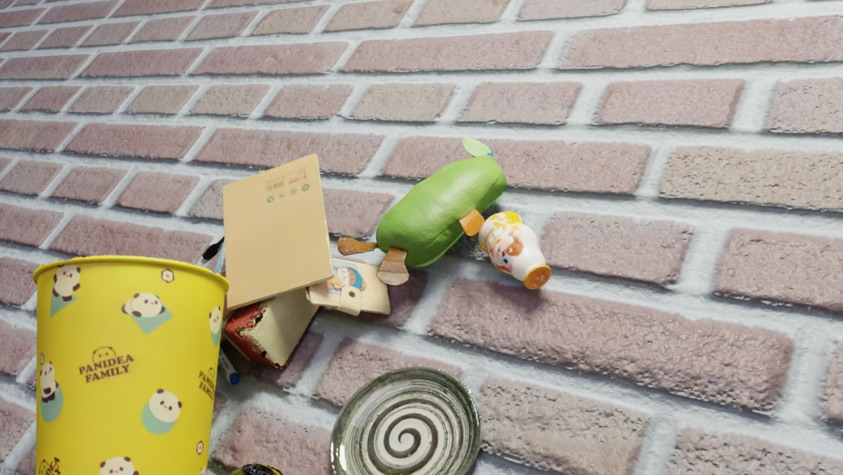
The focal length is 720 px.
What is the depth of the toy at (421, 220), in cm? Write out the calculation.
Opposite edges: (342, 255), (482, 143)
Real size ≈ 23.6 cm
Apparent size = √((482 - 342)² + (255 - 143)²) = 179 px
Depth = focal length × real size / apparent size = 720 × 23.6 / 179 = 94.9 cm
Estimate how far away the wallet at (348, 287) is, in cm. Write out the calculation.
Opposite edges: (306, 289), (390, 306)
Real size ≈ 11.1 cm
Apparent size = √((390 - 306)² + (306 - 289)²) = 86 px
Depth = focal length × real size / apparent size = 720 × 11.1 / 86 = 92.9 cm
